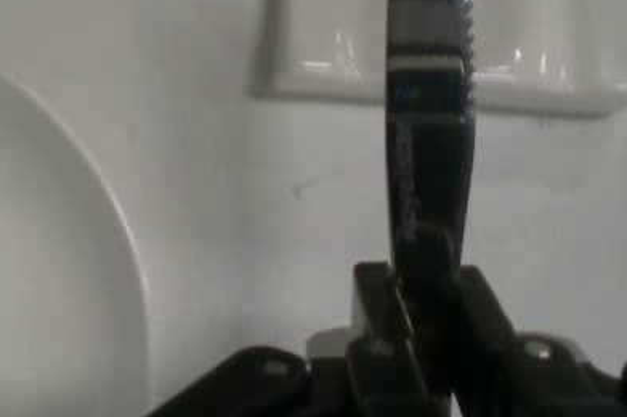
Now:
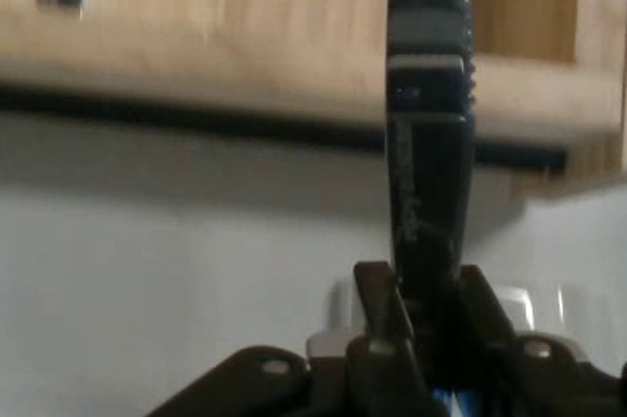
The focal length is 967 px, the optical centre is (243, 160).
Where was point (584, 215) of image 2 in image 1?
out of view
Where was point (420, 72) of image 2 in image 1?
moved
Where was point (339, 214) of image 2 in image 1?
out of view
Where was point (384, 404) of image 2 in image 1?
on the gripper
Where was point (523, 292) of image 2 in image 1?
out of view
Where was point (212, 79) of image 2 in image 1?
out of view
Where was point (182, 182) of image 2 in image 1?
out of view
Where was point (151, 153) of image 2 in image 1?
out of view
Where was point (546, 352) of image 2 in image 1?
on the gripper
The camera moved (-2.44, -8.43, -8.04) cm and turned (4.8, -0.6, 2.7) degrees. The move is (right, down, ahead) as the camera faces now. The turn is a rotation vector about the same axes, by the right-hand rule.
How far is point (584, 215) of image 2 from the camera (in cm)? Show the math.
In image 1: out of view, so can't triangulate
Depth by eye ~ 37.6 cm
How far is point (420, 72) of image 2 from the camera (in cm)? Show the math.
In image 1: it moved, so can't triangulate
Depth by eye ~ 16.5 cm
